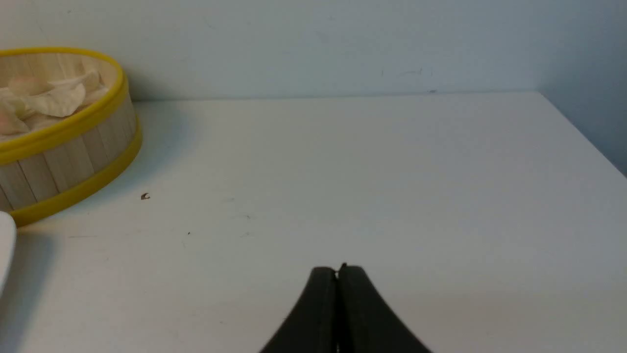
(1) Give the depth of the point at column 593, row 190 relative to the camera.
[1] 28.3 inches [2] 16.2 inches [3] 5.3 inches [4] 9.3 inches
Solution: 2
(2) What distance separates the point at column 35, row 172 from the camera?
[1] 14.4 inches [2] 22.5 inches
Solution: 1
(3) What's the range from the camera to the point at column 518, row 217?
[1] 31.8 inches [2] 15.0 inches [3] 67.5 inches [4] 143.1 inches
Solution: 2
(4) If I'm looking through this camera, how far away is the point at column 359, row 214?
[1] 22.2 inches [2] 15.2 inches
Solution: 2
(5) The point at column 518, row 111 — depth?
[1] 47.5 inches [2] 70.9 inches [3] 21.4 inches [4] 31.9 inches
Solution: 3
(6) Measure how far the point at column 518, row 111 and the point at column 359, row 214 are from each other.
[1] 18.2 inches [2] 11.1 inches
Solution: 2
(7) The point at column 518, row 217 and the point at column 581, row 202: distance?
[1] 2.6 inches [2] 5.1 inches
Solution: 1
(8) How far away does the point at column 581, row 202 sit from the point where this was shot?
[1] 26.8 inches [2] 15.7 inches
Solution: 2
